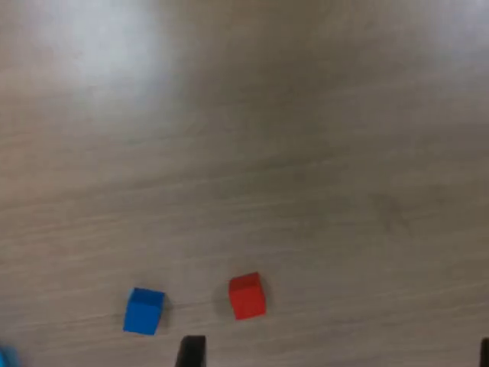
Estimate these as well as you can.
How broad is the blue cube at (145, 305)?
2.6 cm
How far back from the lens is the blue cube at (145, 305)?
37.2 cm
